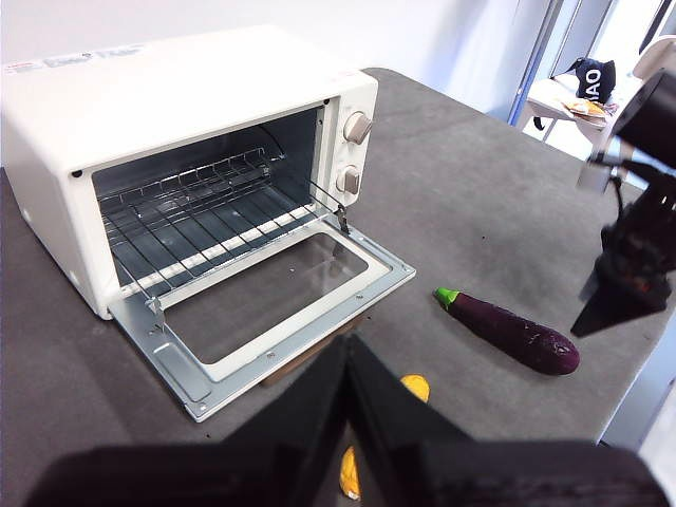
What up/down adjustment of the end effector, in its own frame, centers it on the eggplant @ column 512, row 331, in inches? 7.6 in down
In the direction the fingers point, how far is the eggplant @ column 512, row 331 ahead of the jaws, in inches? 14.2 in
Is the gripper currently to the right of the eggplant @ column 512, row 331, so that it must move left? No
